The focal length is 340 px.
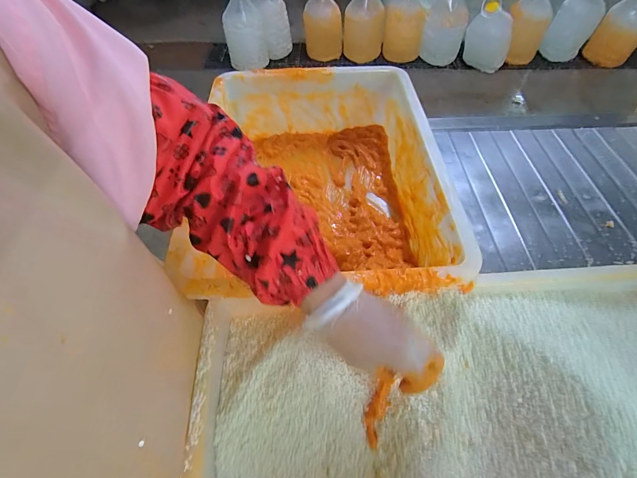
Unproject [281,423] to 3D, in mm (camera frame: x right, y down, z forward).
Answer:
(-40, 200, 365)

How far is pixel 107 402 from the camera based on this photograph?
188mm

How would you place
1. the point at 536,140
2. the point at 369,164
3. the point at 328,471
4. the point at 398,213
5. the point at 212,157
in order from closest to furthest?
the point at 212,157
the point at 328,471
the point at 398,213
the point at 369,164
the point at 536,140

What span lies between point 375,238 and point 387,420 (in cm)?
28.3

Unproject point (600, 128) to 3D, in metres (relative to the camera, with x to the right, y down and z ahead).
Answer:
(0.661, -0.259, 0.789)

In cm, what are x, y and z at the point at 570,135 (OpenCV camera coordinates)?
(58.2, -24.0, 77.7)

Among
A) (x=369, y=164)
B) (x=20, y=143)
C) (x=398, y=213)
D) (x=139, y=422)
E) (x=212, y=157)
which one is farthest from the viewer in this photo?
(x=369, y=164)

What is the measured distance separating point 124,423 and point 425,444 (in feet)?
0.97

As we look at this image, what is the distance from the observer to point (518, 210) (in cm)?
64.5

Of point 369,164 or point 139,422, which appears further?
point 369,164

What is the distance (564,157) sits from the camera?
0.75 meters

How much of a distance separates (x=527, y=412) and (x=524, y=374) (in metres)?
0.04

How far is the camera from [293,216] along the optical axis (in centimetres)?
30.0

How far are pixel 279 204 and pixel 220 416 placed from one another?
23.2 centimetres

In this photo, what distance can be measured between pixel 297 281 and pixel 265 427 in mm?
176

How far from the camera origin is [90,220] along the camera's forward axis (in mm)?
209

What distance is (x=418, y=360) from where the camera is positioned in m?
0.30

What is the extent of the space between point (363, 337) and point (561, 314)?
10.53 inches

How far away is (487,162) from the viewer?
0.72 meters

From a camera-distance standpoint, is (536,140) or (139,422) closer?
(139,422)

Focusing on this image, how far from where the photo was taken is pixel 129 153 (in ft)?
0.78

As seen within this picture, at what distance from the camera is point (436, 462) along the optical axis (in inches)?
13.60

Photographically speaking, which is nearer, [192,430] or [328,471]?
[192,430]
